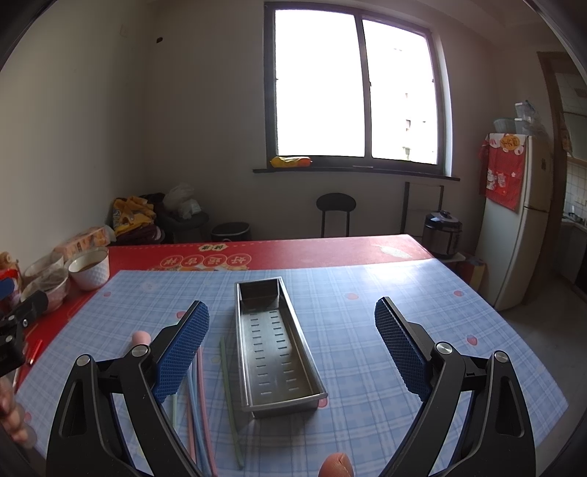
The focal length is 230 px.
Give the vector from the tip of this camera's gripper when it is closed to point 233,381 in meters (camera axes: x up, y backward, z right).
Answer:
(-0.157, -0.142, -0.080)

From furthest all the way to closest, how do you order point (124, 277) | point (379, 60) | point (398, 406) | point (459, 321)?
point (379, 60)
point (124, 277)
point (459, 321)
point (398, 406)

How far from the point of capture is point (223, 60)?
1.088 m

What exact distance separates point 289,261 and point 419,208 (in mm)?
1329

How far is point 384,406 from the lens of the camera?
0.715 ft

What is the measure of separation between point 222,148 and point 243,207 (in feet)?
1.341

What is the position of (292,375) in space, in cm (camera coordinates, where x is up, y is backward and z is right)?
(-18.6, -28.3, 0.4)

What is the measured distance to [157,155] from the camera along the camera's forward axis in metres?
1.273

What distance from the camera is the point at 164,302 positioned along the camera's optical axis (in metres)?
0.443

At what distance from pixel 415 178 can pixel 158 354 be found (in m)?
1.716

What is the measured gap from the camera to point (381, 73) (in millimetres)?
1242

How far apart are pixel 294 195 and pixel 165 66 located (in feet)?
4.432

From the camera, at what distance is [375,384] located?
0.254 meters

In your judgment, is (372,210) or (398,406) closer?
(398,406)

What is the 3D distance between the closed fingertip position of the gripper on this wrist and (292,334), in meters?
0.257

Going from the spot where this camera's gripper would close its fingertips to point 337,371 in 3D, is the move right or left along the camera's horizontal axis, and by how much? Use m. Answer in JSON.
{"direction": "right", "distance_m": 0.068}

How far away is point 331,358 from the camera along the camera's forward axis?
309 millimetres

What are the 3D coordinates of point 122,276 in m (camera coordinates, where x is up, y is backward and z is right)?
(-0.097, -0.538, -0.500)

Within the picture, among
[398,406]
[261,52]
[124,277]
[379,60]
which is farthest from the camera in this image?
[379,60]

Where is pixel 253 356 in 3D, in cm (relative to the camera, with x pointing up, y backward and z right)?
(-17.4, -31.8, -5.6)

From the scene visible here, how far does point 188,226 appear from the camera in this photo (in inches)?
46.72

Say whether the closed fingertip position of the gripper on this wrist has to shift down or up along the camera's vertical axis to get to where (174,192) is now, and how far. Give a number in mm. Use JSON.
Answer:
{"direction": "up", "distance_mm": 334}

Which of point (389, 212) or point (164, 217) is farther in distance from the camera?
point (389, 212)

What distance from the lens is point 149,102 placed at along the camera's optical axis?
1129 mm

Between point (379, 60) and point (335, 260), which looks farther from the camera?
point (379, 60)

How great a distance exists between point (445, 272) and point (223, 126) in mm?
1393

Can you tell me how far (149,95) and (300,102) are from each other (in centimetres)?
108.5
